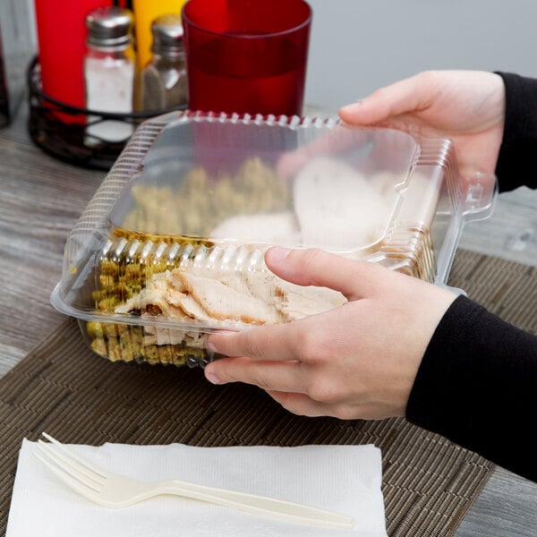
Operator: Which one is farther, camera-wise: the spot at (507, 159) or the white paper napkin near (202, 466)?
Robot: the spot at (507, 159)
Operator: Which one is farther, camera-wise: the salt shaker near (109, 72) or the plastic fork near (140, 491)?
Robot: the salt shaker
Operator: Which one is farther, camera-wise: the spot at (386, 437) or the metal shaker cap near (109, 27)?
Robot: the metal shaker cap near (109, 27)
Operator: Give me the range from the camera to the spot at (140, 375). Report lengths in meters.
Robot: around 0.709 m
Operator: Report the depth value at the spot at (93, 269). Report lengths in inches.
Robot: around 26.2 in
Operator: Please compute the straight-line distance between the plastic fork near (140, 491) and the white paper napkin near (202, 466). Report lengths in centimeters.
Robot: around 3.9 cm
